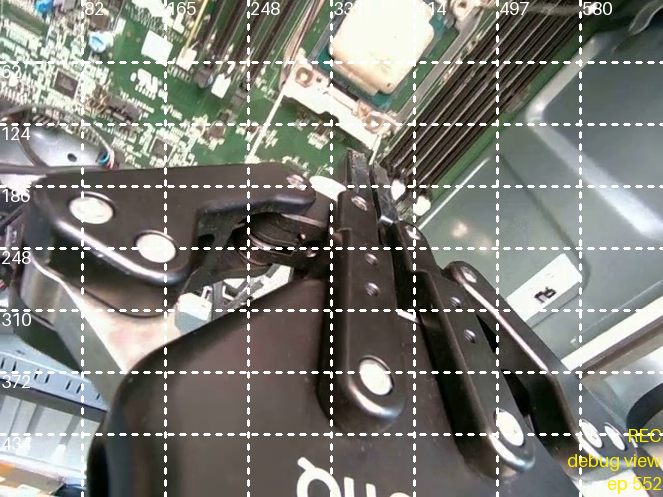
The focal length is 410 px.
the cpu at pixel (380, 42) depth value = 210 millimetres.
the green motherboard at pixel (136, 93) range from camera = 233 millimetres.
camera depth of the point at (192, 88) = 232 millimetres.
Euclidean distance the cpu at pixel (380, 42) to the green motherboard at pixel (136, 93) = 140 millimetres.
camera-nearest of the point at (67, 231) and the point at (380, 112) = The point at (67, 231).
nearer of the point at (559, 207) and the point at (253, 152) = The point at (559, 207).
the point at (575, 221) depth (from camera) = 175 millimetres.
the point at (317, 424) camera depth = 63 millimetres.
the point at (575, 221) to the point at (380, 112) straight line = 118 millimetres.
